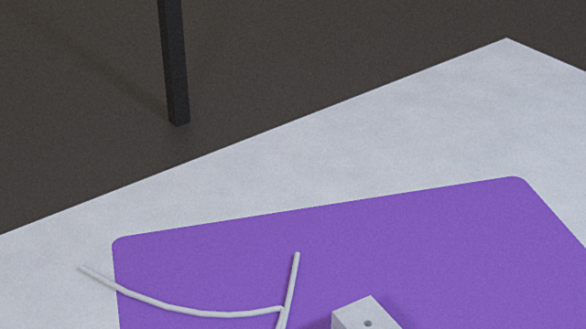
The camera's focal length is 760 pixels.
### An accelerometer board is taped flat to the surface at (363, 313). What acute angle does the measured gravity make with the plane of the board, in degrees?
90 degrees.

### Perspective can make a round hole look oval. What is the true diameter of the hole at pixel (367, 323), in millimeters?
8 mm.

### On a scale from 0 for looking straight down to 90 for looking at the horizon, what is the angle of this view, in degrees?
56 degrees.

